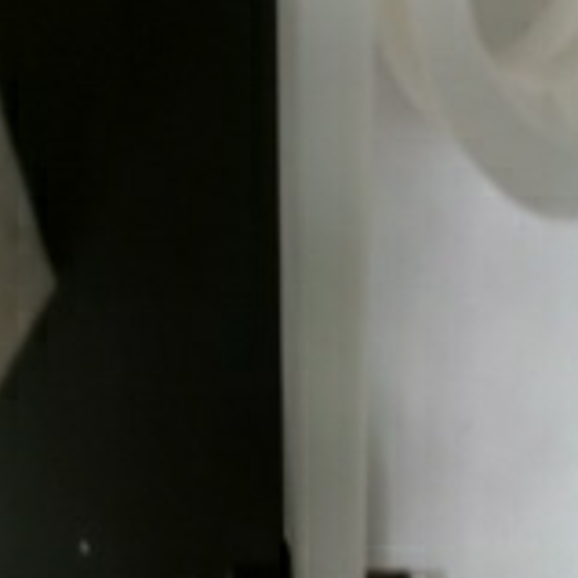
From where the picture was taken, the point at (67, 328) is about 0.086 m away.
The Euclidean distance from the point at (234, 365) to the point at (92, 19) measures 0.034 m.
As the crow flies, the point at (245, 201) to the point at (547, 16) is 0.051 m.
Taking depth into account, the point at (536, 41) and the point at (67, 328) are 0.077 m apart.
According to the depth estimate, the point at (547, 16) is 0.092 m from the camera.
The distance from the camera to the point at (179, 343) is 0.087 m.
